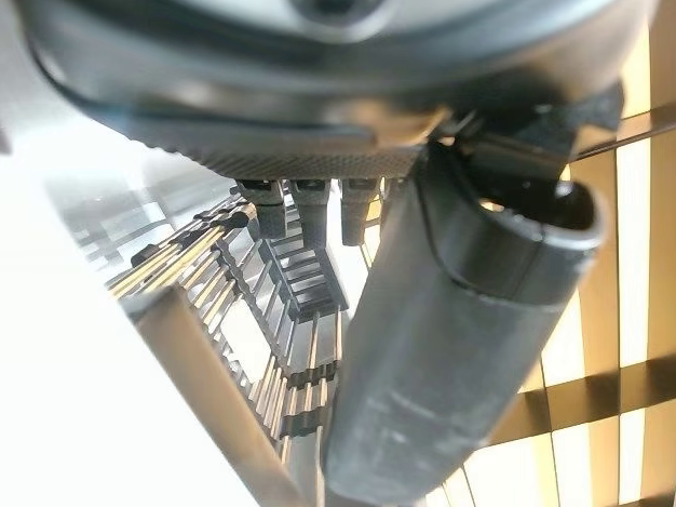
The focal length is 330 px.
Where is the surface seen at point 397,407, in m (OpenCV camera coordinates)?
(0.011, 0.030, 0.061)

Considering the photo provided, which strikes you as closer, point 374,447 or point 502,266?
point 502,266

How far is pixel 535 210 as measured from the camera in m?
0.059

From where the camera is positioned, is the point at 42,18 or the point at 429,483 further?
the point at 429,483

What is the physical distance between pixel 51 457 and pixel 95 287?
51mm

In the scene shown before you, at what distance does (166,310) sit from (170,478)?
6.5 cm

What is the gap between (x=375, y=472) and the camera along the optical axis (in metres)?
0.072

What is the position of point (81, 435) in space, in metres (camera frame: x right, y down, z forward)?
(-0.049, 0.035, 0.063)

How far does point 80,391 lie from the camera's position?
67 millimetres

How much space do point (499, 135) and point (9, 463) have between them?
0.319ft

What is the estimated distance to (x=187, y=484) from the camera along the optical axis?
0.080m

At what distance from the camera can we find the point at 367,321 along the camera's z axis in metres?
0.063

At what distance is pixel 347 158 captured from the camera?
70mm

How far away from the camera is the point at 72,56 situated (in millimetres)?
50

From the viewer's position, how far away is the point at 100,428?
66mm

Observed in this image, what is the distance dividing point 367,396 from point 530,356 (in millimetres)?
31

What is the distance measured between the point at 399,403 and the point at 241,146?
0.188 feet

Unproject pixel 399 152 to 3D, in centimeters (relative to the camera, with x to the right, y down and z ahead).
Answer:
(1.3, -2.1, 6.8)

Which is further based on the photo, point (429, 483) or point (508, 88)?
point (429, 483)

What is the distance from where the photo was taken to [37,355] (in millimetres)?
65
